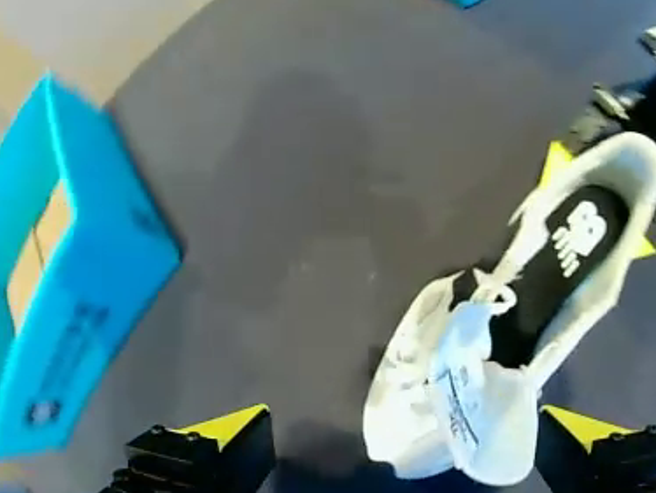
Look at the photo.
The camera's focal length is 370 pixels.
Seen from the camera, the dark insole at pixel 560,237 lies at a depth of 24 centimetres.
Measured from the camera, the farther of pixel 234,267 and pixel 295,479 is pixel 234,267.
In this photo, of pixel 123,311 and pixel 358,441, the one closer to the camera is pixel 358,441.
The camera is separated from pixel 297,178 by 35 centimetres.
